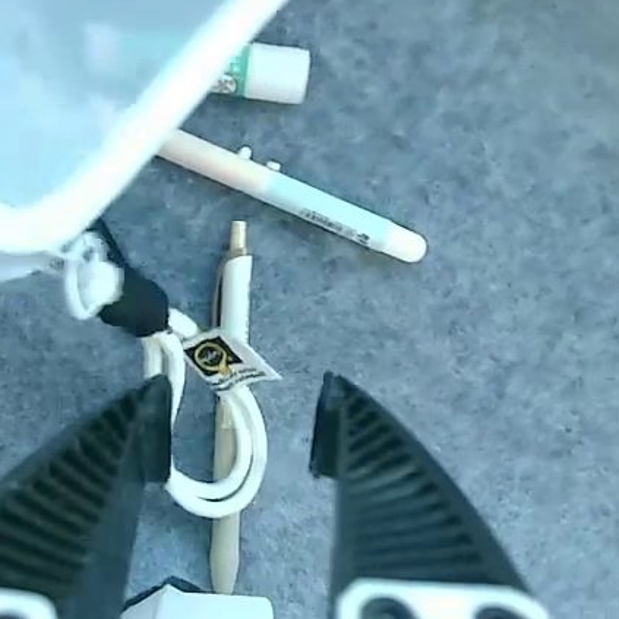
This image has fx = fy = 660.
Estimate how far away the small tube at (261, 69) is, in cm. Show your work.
Real span ≈ 2.0 cm
Opposite edges: (257, 100), (265, 45)
Span in pixels = √((265 − 257)² + (100 − 45)²) = 56 px
Distance from the camera = focal length × real span ÷ span in pixels = 660 × 2.0 ÷ 56 = 23.6 cm
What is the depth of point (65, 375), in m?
0.26
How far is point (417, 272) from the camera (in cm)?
25.7
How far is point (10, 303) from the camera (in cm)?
25.6
